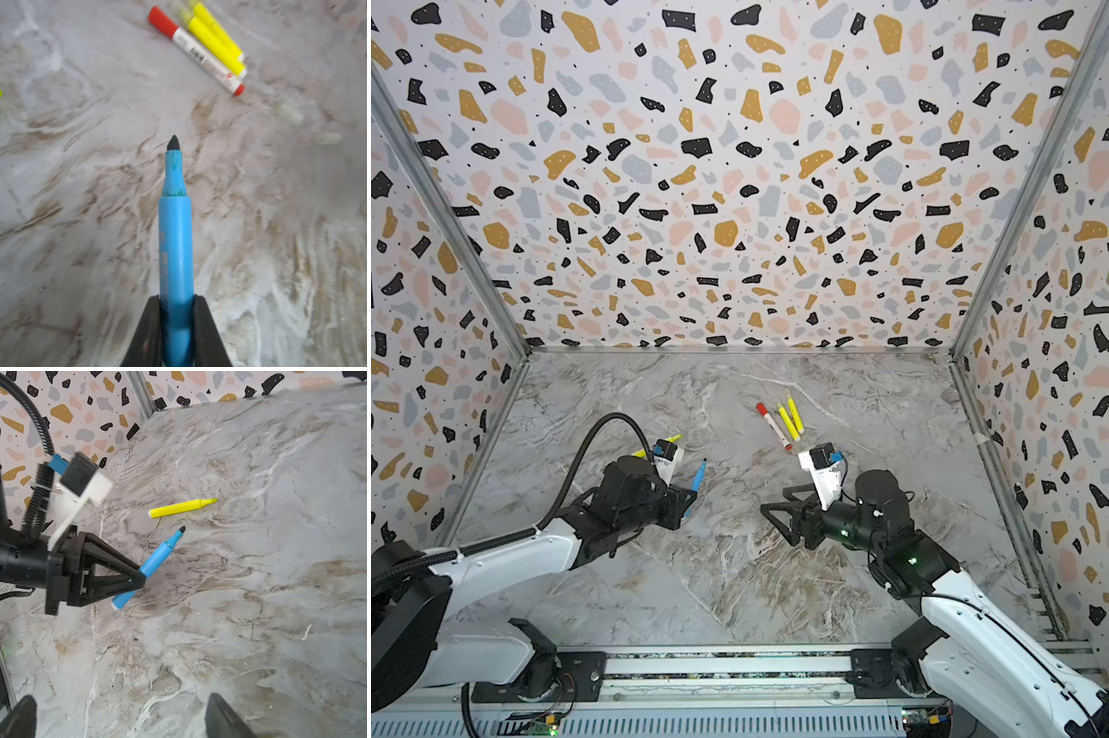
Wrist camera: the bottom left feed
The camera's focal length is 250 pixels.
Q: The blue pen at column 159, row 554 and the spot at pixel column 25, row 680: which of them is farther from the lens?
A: the spot at pixel column 25, row 680
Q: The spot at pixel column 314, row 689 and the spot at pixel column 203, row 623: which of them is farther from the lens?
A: the spot at pixel column 203, row 623
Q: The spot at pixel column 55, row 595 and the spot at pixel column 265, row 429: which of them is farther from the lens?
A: the spot at pixel column 265, row 429
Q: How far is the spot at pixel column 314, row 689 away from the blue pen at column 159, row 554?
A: 7.1 inches
